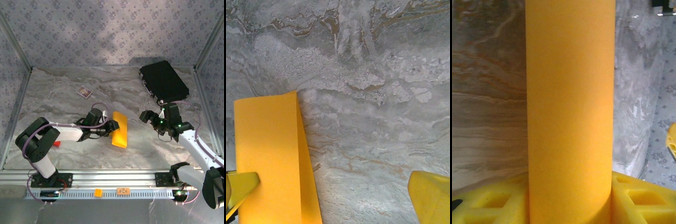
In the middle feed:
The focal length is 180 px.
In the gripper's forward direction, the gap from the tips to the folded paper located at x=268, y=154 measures 108mm.
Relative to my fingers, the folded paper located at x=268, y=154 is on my left.
